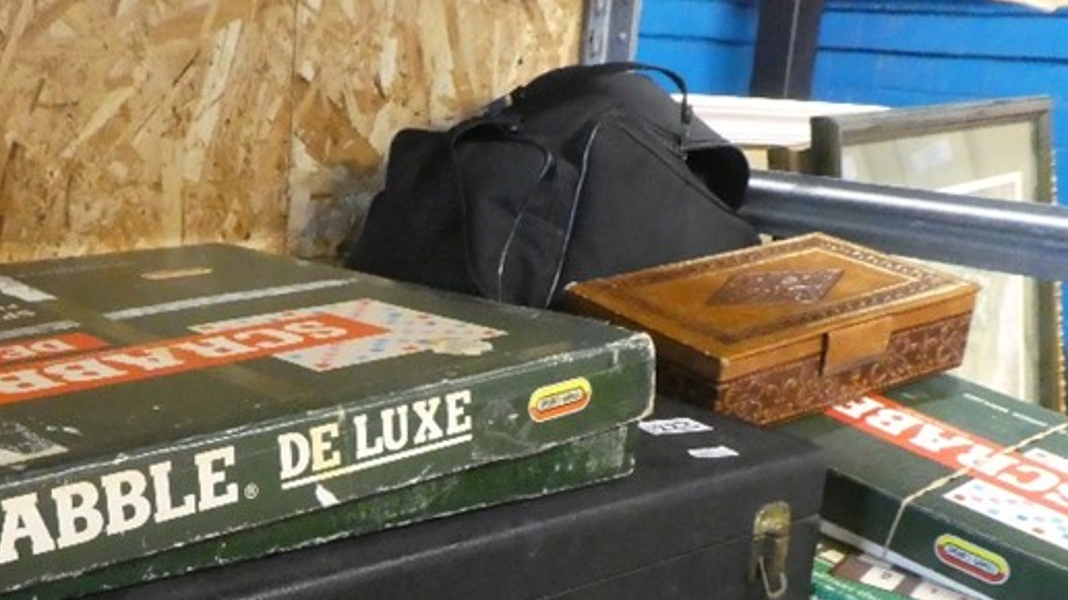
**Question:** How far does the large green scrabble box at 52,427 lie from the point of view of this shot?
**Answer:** 637 mm

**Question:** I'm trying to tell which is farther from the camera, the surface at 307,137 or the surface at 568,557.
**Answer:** the surface at 307,137

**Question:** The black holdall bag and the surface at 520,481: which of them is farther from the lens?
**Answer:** the black holdall bag

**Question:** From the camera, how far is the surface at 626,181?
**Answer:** 1001 mm

